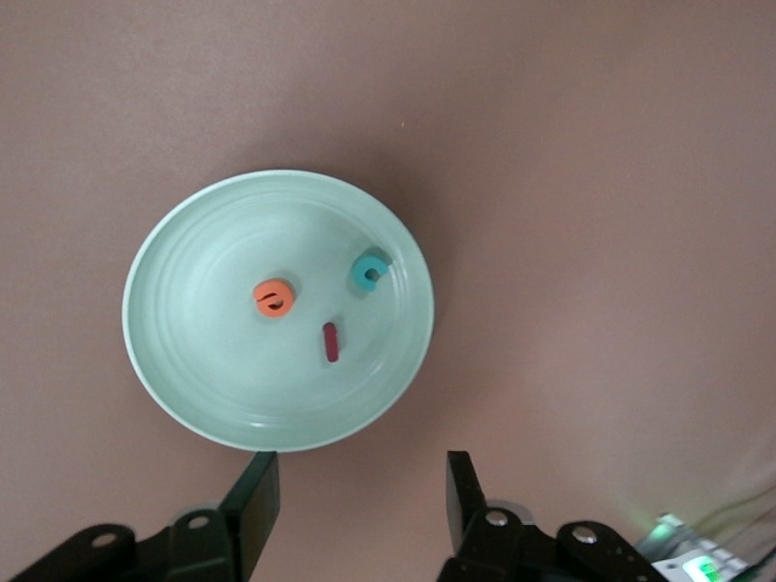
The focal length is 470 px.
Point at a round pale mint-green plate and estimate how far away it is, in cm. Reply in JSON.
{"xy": [249, 378], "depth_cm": 33.7}
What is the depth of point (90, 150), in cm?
27.1
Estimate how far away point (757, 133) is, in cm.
38.0
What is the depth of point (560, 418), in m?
0.43
